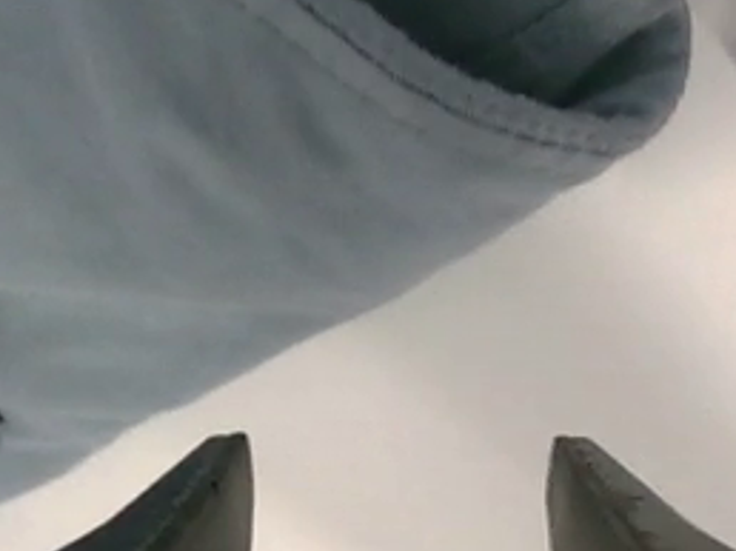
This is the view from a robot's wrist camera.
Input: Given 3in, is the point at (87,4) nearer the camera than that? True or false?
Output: False
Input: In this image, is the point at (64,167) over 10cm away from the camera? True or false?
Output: True
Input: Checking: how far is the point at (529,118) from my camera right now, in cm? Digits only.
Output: 14
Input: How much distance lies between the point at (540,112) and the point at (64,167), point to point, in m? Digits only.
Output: 0.08
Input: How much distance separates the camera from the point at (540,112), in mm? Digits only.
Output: 140
